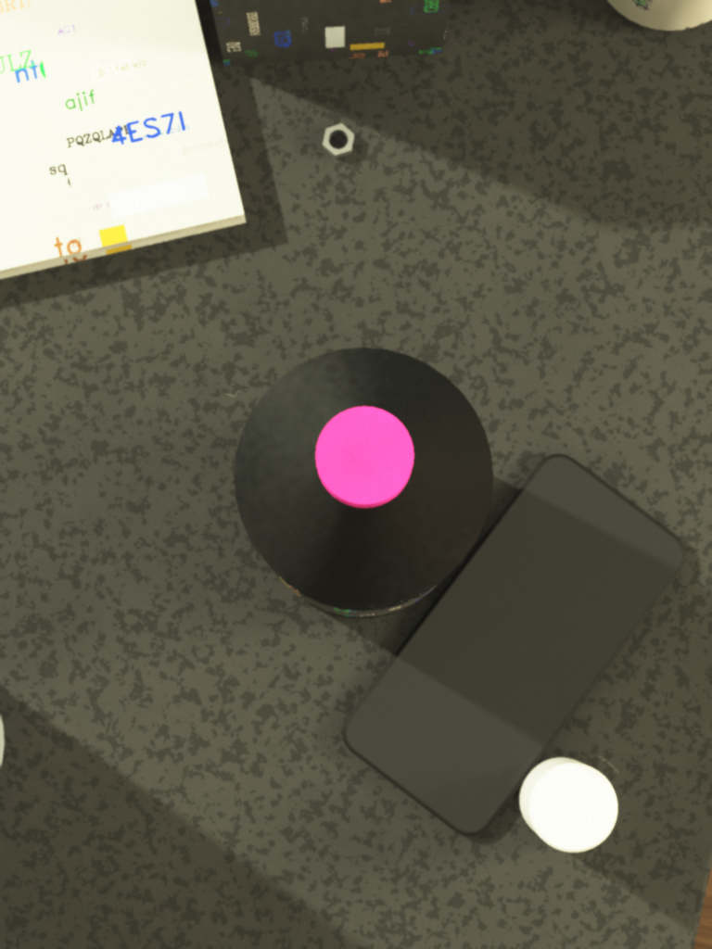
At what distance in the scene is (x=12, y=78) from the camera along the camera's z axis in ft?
3.284

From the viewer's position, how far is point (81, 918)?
991mm

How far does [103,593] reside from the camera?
1.002 meters

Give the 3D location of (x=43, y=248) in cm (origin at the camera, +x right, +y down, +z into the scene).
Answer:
(-13.6, -9.8, 99.5)

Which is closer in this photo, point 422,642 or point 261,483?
point 261,483

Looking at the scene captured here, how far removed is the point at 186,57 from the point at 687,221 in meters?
0.233

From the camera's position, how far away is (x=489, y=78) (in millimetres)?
1021

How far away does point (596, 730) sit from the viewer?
997mm

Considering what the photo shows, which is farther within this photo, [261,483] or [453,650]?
[453,650]

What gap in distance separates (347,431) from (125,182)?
33.7cm

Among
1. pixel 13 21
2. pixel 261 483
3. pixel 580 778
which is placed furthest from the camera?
pixel 13 21

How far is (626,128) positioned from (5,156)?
275mm

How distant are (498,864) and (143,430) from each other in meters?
0.246

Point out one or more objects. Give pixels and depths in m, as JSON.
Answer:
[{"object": "bottle", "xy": [363, 480], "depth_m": 0.694}]

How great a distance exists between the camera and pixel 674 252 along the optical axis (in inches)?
39.95

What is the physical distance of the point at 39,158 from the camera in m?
0.998

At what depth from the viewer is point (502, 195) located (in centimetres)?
101.7

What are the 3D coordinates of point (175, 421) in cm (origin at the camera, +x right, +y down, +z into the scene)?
(-8.0, -2.4, 100.8)
